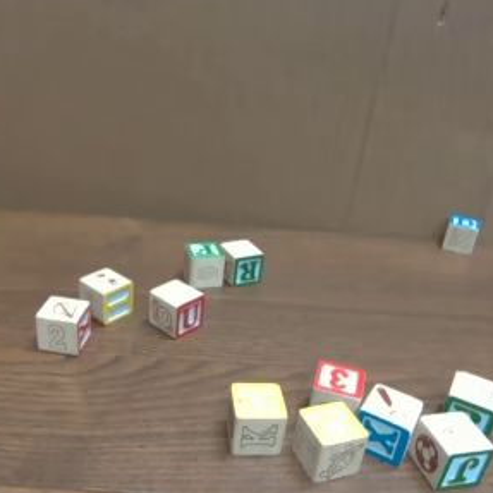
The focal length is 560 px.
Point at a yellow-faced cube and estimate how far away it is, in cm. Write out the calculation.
Location: (260, 414)
Edges: (257, 383), (257, 454)
Apparent span = 454 − 383 = 71 px
Actual span ≈ 4.1 cm
Depth = focal length × actual span / apparent span = 560 × 4.1 / 71 = 32.3 cm
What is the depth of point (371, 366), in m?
0.412
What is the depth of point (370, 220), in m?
0.624
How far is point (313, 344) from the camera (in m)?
0.434
